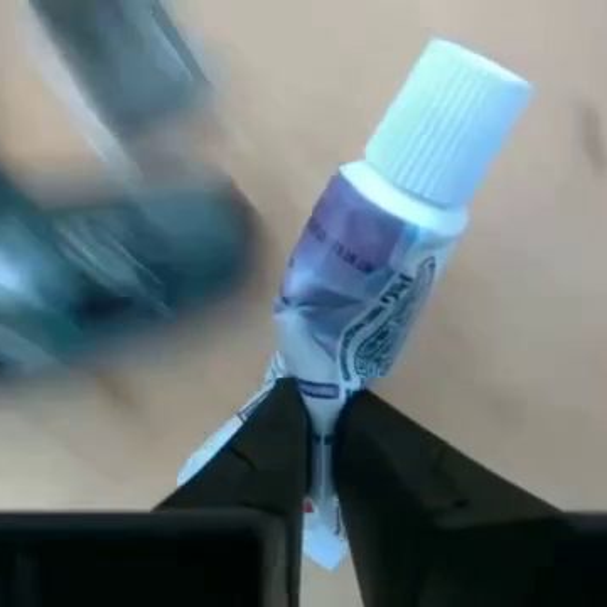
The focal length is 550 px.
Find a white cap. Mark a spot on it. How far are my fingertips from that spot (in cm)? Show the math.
Where the fingertips would meet: at (315, 402), depth ≈ 10.9 cm
White cap: at (435, 142), depth ≈ 8.8 cm
Ahead = object depth - fingertip depth = 8.8 - 10.9 = -2.1 cm
Right of the fingertips ≈ 1.7 cm
Down from the fingertips ≈ -4.5 cm
Straight-line distance = sqrt(ahead^2 + right^2 + down^2) = sqrt((-2.1)^2 + 1.7^2 + (-4.5)^2) = 5.2 cm
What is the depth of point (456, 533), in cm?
5.2
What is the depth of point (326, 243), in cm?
9.3
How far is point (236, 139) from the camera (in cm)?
15.3
